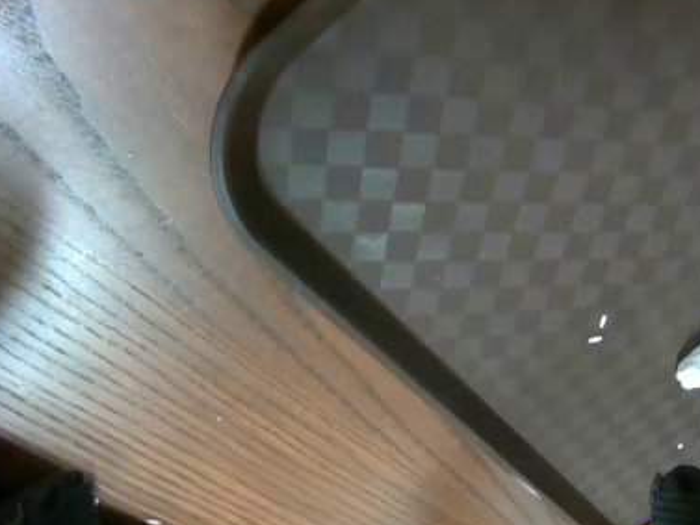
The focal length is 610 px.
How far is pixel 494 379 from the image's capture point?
0.894 ft

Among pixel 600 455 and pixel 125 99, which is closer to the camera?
pixel 125 99

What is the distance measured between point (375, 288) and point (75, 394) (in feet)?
0.403

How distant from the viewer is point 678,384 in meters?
0.304

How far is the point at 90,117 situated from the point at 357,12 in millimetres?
85

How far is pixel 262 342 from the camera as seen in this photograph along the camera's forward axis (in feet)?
0.778

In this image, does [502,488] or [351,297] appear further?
[502,488]

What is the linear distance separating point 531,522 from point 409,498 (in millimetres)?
90

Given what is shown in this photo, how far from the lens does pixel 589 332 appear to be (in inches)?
10.63

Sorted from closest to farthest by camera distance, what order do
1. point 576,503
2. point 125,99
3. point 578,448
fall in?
point 125,99
point 578,448
point 576,503

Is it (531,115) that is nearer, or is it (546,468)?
(531,115)

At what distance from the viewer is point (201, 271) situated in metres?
0.215

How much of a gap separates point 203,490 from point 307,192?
0.156 meters

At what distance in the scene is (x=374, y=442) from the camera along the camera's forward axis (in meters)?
0.281

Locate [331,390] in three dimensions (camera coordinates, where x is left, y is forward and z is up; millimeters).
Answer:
(8, 258, -55)

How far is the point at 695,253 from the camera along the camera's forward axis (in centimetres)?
25.8

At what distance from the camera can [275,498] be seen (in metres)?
0.288

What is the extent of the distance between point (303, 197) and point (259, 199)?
1.5cm

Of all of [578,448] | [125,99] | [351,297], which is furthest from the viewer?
[578,448]

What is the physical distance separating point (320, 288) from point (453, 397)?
0.092 m

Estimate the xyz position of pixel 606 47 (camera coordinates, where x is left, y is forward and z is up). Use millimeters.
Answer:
(-86, 201, 72)

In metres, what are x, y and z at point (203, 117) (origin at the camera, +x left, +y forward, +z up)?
(0.045, 0.188, 0.044)

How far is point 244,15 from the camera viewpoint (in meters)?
0.176
